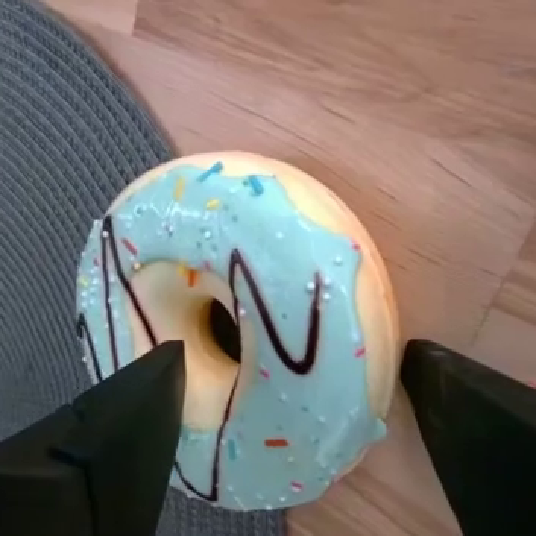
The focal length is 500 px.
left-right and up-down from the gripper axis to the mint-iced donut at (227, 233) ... 0.017 m to the left, then 0.029 m up
